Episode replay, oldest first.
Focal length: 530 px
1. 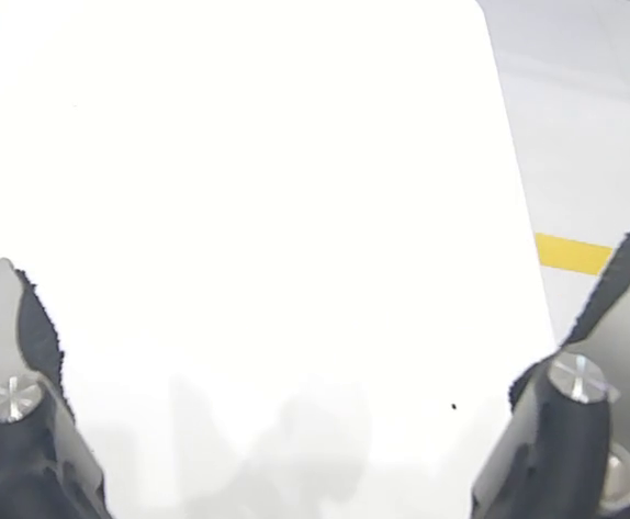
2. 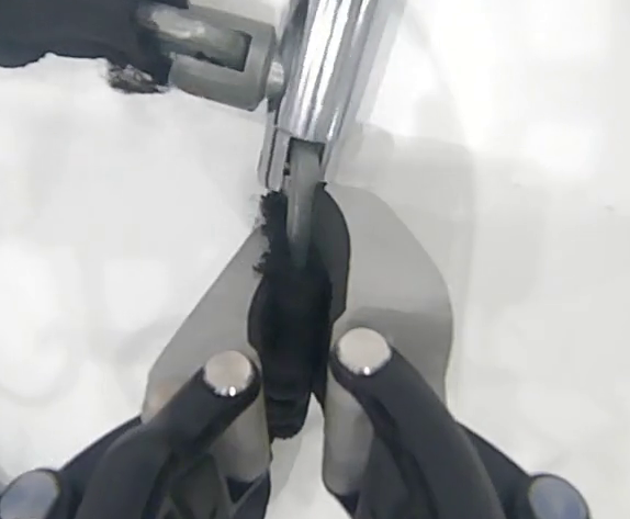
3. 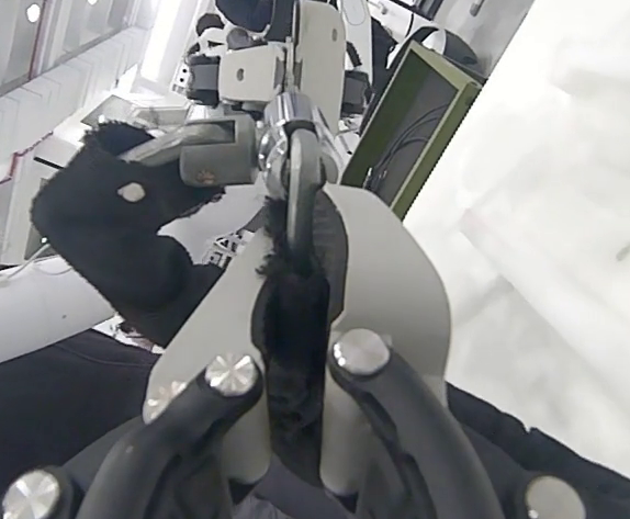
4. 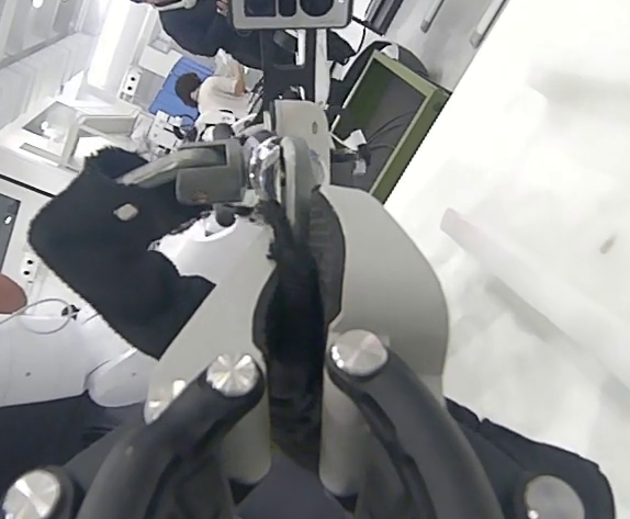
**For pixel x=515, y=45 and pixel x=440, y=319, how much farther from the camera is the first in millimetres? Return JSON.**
{"answer_mm": 403}

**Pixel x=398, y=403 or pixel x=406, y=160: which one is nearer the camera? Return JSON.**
{"answer": "pixel x=398, y=403"}

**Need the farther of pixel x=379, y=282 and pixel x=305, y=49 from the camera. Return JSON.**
{"answer": "pixel x=305, y=49"}

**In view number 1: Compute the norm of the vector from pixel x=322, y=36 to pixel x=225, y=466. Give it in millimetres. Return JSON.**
{"answer_mm": 274}

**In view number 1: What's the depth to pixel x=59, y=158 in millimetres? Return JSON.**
{"answer_mm": 251}

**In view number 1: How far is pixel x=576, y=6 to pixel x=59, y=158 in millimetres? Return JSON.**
{"answer_mm": 2264}

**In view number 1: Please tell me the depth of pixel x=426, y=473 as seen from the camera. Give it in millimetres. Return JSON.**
{"answer_mm": 211}

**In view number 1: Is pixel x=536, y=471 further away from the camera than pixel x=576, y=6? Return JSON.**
{"answer": false}

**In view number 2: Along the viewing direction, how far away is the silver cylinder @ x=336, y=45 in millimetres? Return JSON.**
{"answer_mm": 89}

